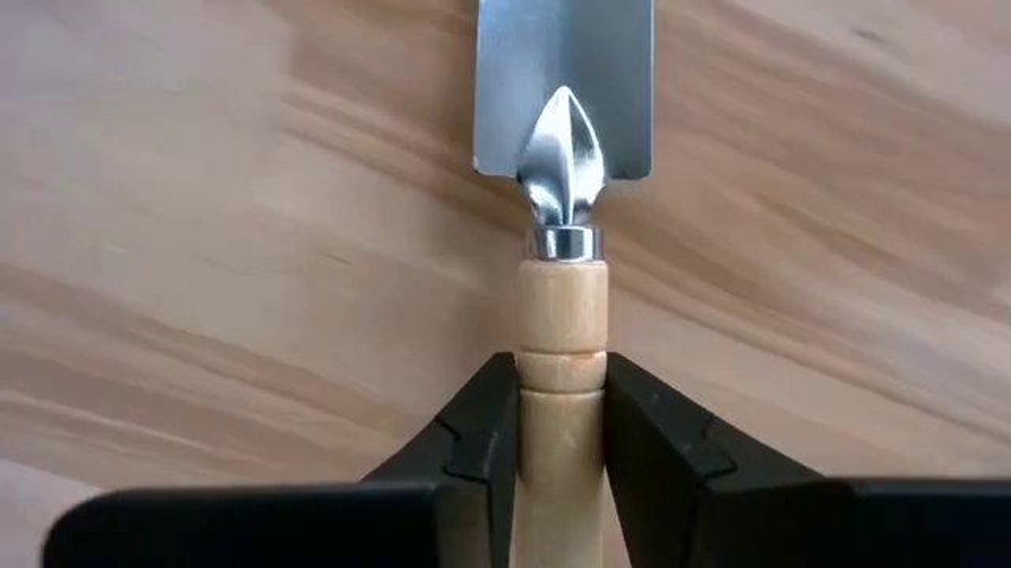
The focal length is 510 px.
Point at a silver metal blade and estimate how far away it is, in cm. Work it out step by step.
Pixel: (574, 44)
Edge pixels: (476, 87), (652, 90)
Size in the image = sqrt((652 - 476)^2 + (90 - 87)^2) = 176 px
Real size: about 3.2 cm
Depth = focal length * real size / size in the image = 510 * 3.2 / 176 = 9.3 cm
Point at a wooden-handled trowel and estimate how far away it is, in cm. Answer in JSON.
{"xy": [563, 103], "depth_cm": 9.1}
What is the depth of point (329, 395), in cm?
12.6
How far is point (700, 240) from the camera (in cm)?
11.7
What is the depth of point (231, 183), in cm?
11.2
